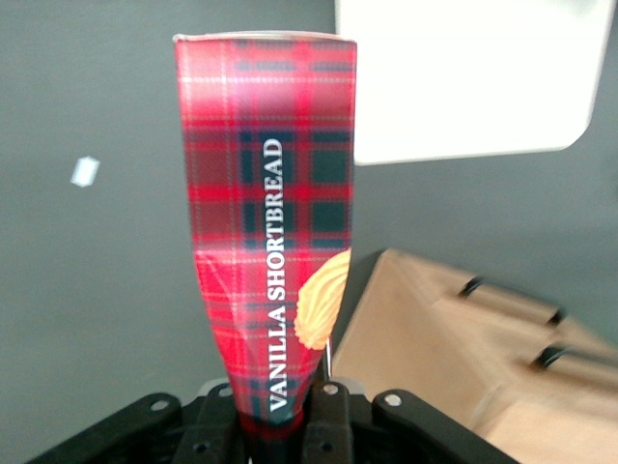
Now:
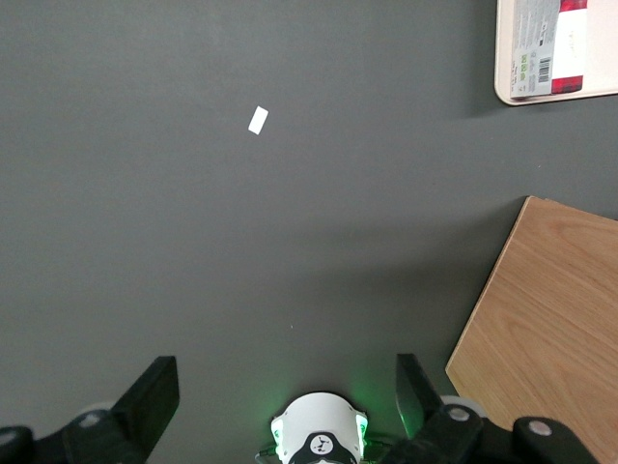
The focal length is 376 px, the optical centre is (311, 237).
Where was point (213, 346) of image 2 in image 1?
[58, 401]
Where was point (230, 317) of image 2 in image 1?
[73, 372]
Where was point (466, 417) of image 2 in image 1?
on the gripper
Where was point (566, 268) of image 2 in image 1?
[393, 340]
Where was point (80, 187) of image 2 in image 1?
out of view
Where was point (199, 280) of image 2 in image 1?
[32, 338]
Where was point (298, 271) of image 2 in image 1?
[145, 326]
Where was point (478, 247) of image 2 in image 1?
hidden
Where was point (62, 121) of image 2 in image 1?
out of view
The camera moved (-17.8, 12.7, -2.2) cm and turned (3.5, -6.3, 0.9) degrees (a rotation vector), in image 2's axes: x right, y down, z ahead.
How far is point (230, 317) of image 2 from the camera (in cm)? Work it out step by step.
Same point in image 1: (73, 372)
Lens distortion: small
With the camera's turn undone = (73, 372) rotated by (-3.5, 6.3, -0.9) degrees = (125, 393)
Shift in x = 125 - 230 = -105 px
Pixels from centre = 125 - 311 = -186 px
Depth = (focal length * move right - pixels from centre * move ahead) / shift = (376 * (-17.8) - (-186) * (-2.2)) / (-105) = (-6692.8 - 409.2) / (-105) = -7102 / (-105) = 67.6 cm
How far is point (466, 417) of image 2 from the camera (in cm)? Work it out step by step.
Same point in image 1: it moves with the camera, so can't triangulate
Depth by eye ~ 10.0 cm
